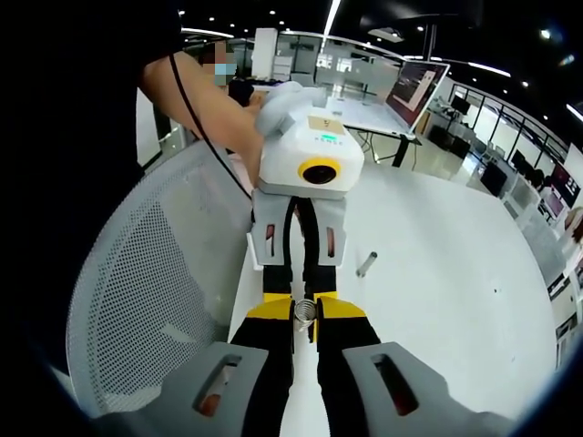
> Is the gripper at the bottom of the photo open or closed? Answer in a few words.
Nearly closed
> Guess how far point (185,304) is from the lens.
193 millimetres.
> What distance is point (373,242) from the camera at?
353 millimetres.
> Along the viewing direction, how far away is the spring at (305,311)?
115 millimetres.
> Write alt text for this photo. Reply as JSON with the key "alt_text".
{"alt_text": "Fisheye view of a hand-held gripper with black and yellow fingertips above a white table in an office"}
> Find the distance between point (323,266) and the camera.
154 millimetres.
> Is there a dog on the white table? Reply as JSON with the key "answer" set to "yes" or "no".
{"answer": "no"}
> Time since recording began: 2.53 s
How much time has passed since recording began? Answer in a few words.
2.53 s
